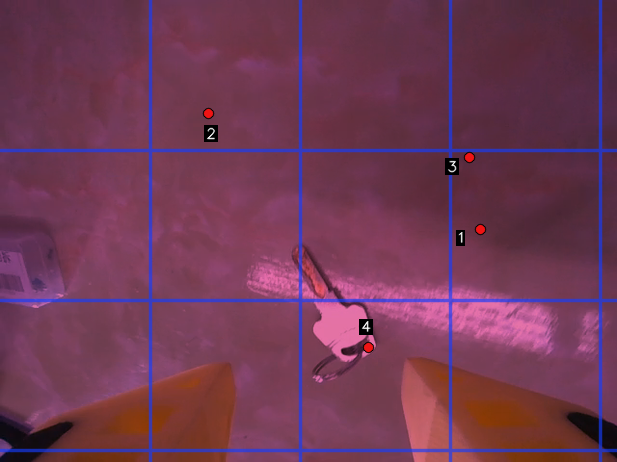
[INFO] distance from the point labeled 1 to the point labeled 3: 25 mm
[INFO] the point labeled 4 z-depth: 156 mm
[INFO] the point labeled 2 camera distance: 155 mm
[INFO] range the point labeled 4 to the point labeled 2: 118 mm
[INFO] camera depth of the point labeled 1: 128 mm
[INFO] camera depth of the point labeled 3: 123 mm
